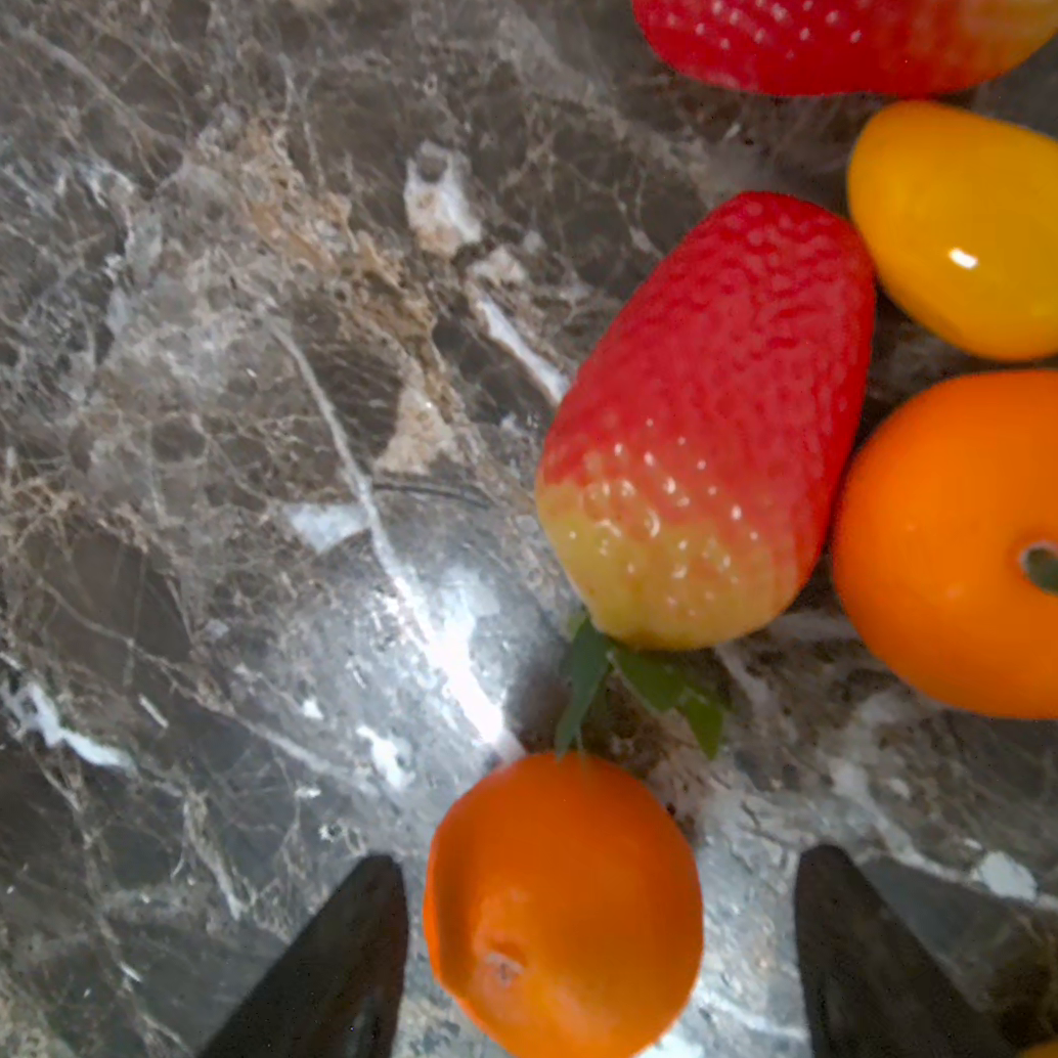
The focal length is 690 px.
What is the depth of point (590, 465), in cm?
8.4
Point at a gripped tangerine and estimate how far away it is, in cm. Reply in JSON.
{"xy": [566, 917], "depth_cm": 9.3}
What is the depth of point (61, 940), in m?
0.14
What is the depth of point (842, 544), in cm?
9.2
